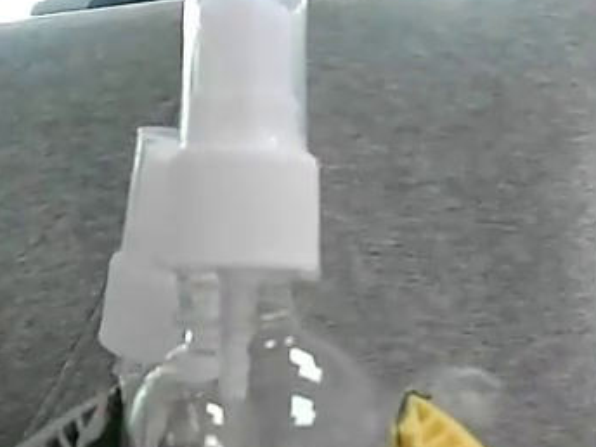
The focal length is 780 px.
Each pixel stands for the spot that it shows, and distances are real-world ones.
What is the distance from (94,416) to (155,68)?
20.3 cm

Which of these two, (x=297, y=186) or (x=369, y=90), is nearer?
(x=297, y=186)

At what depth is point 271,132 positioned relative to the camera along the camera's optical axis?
108 millimetres

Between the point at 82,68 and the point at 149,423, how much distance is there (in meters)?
0.210

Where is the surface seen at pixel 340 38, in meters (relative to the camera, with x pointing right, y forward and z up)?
(0.016, 0.303, 0.070)

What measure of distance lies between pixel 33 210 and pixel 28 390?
0.076m

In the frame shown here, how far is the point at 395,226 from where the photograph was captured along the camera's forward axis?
1.051ft

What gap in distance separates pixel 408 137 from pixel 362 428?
214mm

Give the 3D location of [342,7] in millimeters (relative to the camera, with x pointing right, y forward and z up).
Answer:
(16, 302, 81)

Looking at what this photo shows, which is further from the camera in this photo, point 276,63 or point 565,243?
point 565,243

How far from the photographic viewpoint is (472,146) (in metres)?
0.321

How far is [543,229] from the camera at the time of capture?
1.092 feet

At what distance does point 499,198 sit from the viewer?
327mm

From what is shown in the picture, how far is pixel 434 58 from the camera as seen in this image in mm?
312

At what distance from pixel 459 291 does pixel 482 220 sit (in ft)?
0.099

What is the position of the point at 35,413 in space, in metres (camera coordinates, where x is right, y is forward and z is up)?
(-0.111, 0.321, -0.081)

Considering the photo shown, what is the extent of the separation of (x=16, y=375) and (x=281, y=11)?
24.9cm

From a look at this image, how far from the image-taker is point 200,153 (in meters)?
0.106

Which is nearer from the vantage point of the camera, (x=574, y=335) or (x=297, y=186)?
(x=297, y=186)

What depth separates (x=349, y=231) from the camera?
1.036 feet

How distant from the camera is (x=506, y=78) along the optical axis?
0.319m
